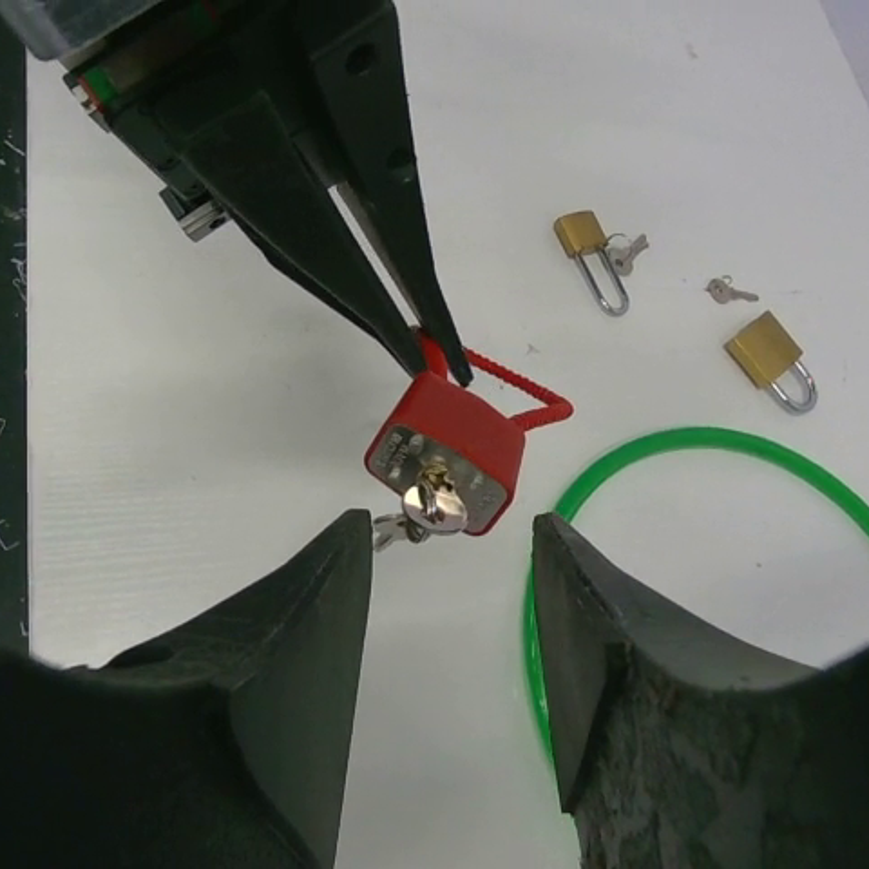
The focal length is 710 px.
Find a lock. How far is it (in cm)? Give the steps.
Position in the image: (440, 426)
Edges: (389, 417), (514, 489)
Apparent size = √((514 - 389)² + (489 - 417)²) = 144 px
Physical size ≈ 3.3 cm
Depth = focal length · physical size / apparent size = 710 · 3.3 / 144 = 16.3 cm
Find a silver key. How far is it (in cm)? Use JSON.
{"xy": [625, 252], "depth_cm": 47.5}
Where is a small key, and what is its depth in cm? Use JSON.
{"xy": [723, 290], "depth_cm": 50.0}
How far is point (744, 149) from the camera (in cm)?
57.2
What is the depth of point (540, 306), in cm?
43.9
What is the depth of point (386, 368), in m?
0.387
